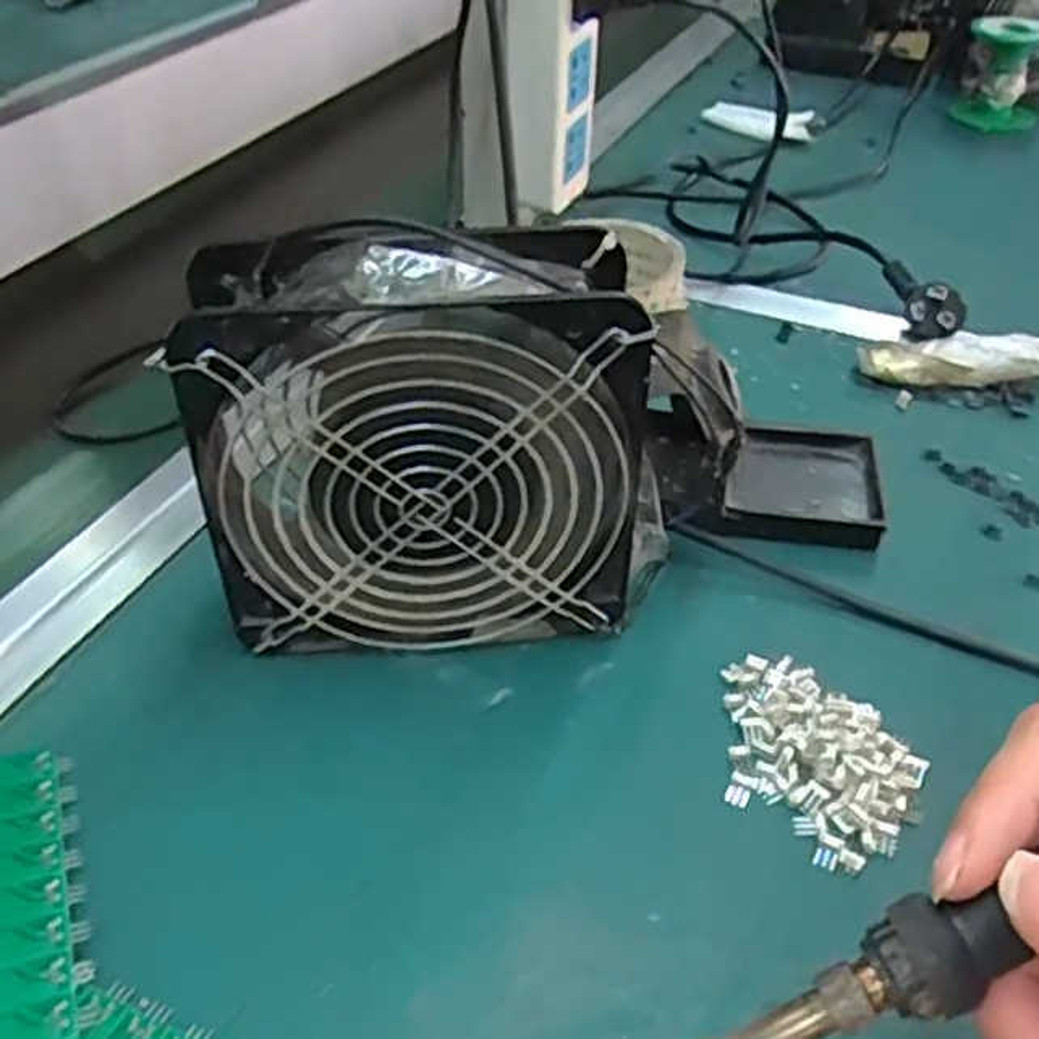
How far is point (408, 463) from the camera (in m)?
0.34
